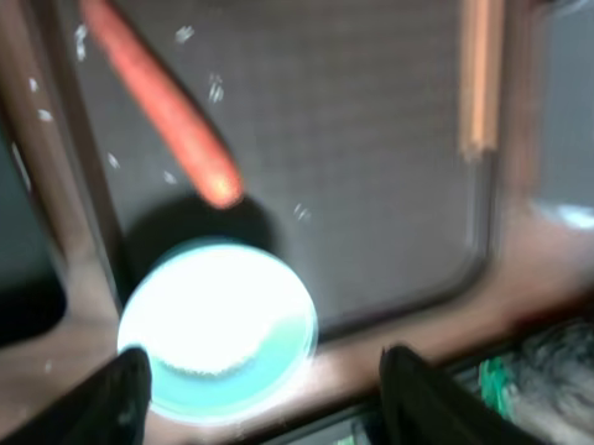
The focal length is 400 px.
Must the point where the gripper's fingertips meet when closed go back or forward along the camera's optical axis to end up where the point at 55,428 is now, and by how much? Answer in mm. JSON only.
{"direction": "back", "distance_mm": 39}

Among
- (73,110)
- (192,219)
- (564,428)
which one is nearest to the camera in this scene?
(73,110)

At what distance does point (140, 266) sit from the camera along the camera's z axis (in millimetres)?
258

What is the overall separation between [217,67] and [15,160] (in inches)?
4.98

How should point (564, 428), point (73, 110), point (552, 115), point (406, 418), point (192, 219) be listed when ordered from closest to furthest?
point (406, 418) → point (73, 110) → point (192, 219) → point (552, 115) → point (564, 428)

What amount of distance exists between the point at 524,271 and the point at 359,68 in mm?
247

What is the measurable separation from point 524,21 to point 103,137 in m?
0.297

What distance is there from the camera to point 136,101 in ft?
0.741

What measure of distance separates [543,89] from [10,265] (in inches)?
15.30

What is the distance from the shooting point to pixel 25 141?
0.696 ft

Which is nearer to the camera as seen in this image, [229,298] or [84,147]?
[84,147]

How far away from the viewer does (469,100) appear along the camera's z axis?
301 mm

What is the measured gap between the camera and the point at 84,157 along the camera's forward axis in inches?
8.87

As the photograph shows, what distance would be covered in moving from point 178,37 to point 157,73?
0.027 metres

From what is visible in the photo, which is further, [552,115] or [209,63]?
[552,115]

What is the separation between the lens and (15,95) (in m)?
0.204

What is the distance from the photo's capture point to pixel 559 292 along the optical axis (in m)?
0.406

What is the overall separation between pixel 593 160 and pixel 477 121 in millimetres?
82

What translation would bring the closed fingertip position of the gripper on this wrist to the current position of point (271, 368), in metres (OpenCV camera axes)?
(-0.010, 0.069, 0.186)

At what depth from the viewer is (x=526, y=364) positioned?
1.292 ft

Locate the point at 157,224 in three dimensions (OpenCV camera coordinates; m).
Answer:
(-0.090, 0.001, 0.253)

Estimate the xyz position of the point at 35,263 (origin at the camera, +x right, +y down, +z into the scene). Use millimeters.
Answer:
(-161, 26, 234)

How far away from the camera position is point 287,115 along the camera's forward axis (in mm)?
259

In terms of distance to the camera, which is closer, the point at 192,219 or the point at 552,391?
the point at 192,219

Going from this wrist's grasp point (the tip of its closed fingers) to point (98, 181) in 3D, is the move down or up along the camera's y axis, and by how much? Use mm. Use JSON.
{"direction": "up", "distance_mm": 59}

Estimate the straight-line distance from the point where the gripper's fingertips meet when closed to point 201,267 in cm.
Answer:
17.7

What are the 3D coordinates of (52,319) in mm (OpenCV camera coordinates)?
(-152, 60, 238)
